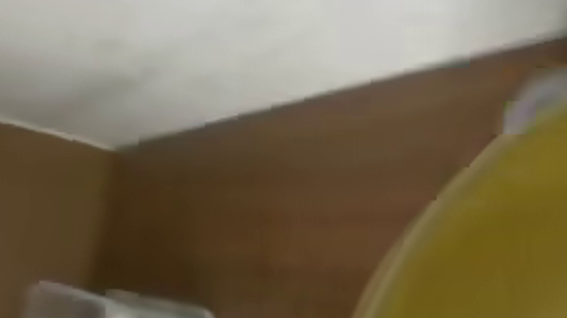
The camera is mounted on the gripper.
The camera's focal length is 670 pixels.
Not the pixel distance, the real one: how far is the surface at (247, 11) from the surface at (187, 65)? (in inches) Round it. 6 inches
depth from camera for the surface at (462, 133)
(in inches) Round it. 17 inches
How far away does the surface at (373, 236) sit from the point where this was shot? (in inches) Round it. 19 inches
